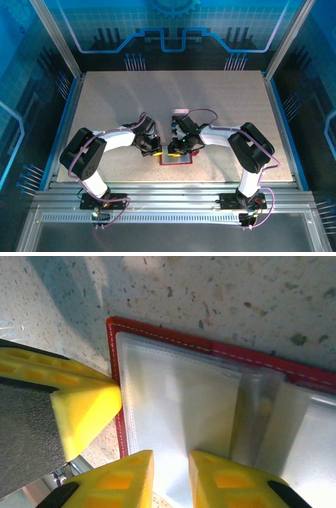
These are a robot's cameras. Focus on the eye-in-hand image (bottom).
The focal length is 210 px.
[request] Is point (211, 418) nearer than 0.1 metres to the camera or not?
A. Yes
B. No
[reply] A.
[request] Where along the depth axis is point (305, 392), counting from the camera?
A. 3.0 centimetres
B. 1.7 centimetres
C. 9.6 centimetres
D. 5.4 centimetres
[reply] D.
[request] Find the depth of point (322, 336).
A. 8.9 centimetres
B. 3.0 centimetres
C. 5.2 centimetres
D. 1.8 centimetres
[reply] C.
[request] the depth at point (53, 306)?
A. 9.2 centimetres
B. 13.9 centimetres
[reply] B.
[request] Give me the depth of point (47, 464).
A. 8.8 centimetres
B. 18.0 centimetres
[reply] A.
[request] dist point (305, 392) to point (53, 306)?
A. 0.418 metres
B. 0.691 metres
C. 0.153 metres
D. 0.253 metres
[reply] C.
